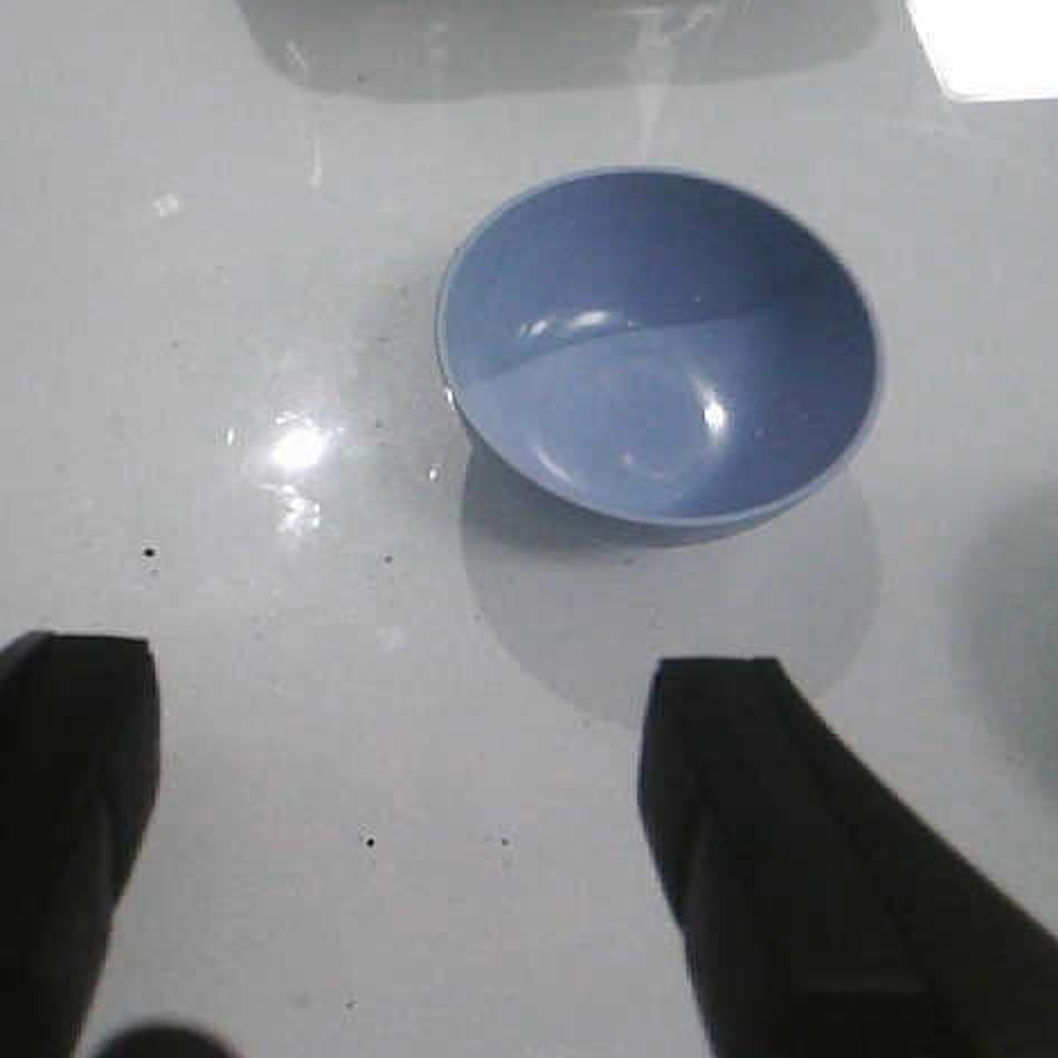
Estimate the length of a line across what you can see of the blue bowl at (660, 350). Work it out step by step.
Real size ≈ 13.2 cm
Edges: (445, 276), (870, 418)
Apparent size = √((870 − 445)² + (418 − 276)²) = 448 px
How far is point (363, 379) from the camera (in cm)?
39.4
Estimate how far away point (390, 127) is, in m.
0.455
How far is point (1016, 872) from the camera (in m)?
0.312
